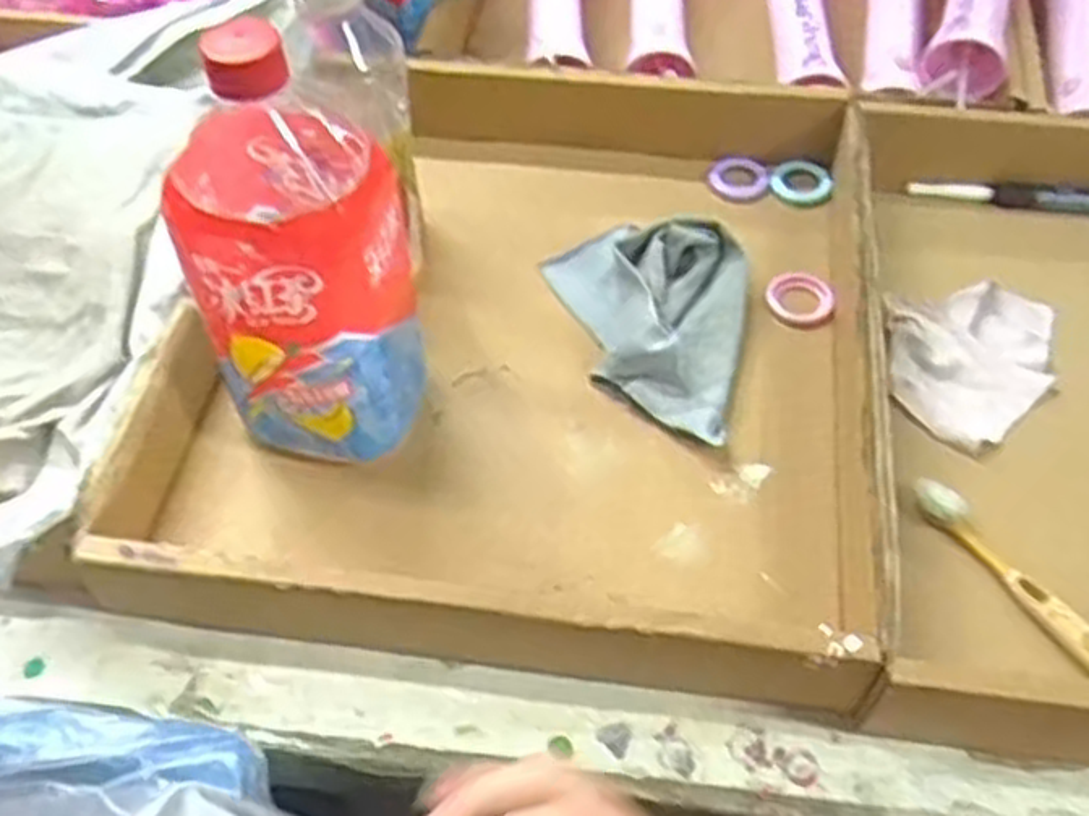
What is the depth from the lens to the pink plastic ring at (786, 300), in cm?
61.2
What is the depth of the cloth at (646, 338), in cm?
58.4
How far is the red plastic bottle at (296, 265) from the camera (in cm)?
48.2
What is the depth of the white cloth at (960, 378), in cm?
57.7
